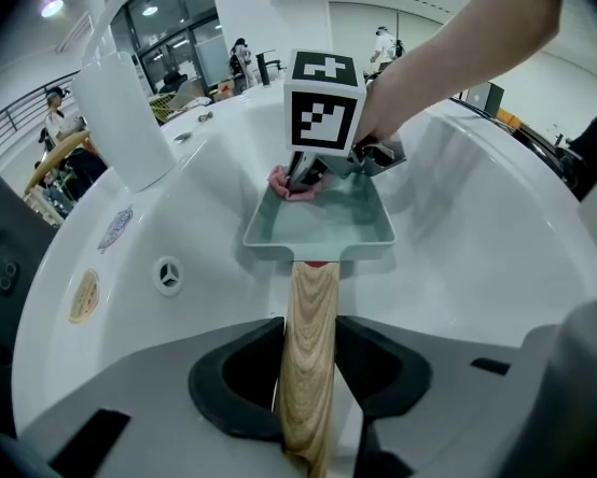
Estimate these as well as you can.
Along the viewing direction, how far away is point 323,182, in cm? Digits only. 26.3
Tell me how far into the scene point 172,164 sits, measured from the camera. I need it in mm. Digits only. 133
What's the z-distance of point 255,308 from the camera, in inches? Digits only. 7.4
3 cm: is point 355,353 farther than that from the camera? Yes
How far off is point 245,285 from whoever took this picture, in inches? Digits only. 7.5
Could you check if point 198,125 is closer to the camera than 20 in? Yes
